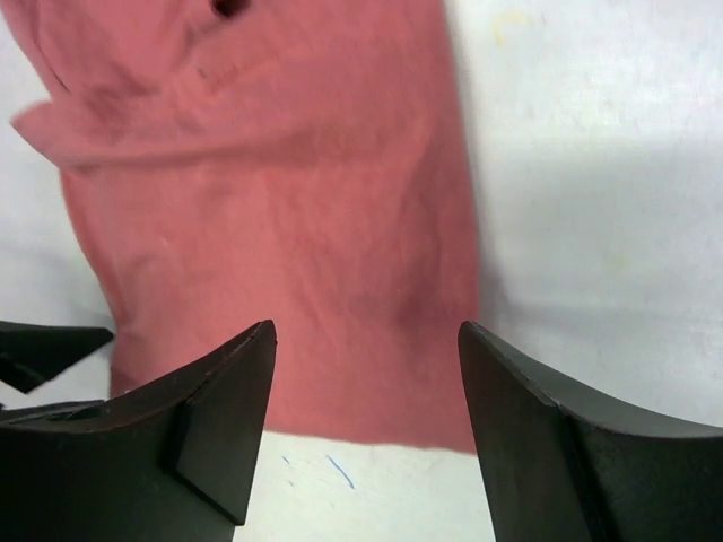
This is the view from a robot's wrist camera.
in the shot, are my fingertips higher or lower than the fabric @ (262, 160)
lower
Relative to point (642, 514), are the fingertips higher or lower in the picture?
higher
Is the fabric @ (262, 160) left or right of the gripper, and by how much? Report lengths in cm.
left: 5.5 centimeters
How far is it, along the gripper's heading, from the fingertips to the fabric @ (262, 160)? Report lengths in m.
0.112 meters
